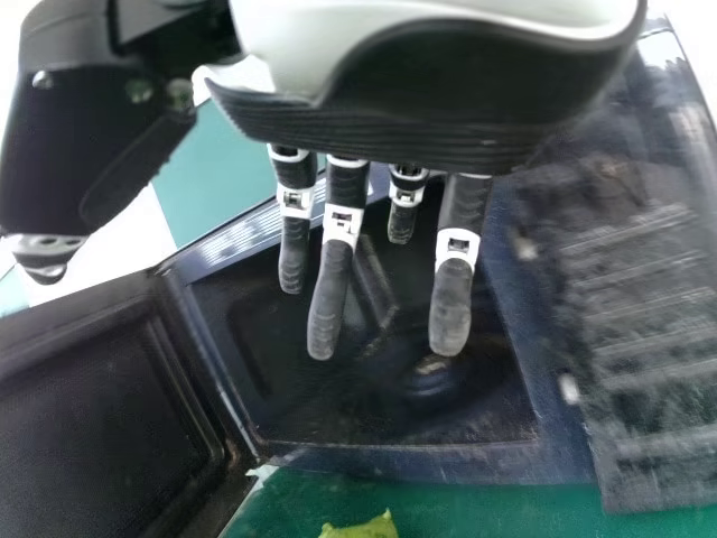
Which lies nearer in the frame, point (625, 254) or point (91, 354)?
point (625, 254)

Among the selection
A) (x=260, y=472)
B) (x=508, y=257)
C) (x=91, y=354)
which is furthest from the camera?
(x=260, y=472)

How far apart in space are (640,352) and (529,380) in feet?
0.269

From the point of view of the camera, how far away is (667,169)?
5.57 inches

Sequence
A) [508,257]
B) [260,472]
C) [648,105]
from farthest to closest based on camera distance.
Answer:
[260,472] > [508,257] > [648,105]

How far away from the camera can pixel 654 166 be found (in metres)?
0.144

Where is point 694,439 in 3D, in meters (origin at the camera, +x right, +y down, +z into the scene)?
(0.171, 0.105, 0.159)

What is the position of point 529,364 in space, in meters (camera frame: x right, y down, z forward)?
(0.094, 0.074, 0.232)

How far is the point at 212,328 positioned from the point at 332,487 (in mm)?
202

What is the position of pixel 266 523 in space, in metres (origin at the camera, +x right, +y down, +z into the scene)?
(-0.100, 0.261, 0.315)

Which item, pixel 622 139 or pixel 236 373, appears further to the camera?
pixel 236 373

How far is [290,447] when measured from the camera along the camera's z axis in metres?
0.385

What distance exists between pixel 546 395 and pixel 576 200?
13.3 centimetres

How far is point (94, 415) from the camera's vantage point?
0.867ft

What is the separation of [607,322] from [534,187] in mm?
73

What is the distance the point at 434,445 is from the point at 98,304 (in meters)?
0.309

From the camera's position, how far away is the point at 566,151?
163 mm

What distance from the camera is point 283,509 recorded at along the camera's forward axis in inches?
13.11

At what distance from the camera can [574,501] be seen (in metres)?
0.225

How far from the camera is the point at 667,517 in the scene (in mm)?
171

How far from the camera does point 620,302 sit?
0.548ft

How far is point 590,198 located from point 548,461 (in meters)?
0.191

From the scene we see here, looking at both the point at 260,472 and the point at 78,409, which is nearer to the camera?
the point at 78,409
